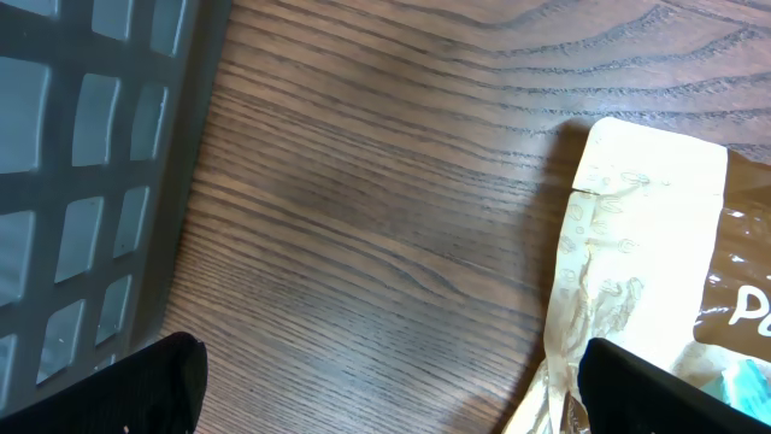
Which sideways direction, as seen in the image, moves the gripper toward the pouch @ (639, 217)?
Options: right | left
right
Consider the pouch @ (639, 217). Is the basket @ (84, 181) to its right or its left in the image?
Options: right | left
left
